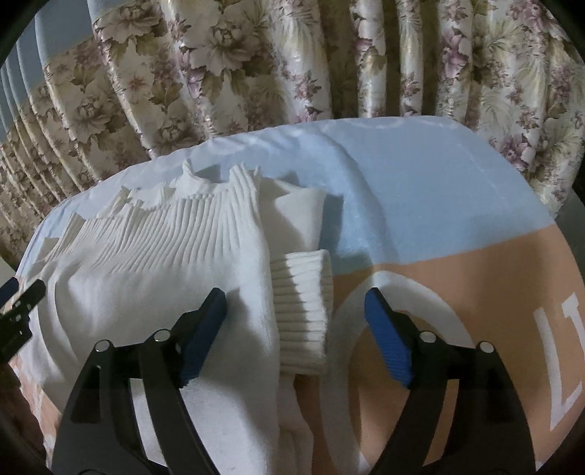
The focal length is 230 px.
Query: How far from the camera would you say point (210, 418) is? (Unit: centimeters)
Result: 7.4 centimeters.
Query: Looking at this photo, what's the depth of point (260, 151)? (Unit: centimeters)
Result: 25.1 centimeters.
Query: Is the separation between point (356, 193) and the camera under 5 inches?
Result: No.
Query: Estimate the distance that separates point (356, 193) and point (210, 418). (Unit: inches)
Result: 7.1 inches.
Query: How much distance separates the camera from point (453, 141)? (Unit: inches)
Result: 8.5 inches.
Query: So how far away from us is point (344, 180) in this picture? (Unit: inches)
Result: 7.4 inches.
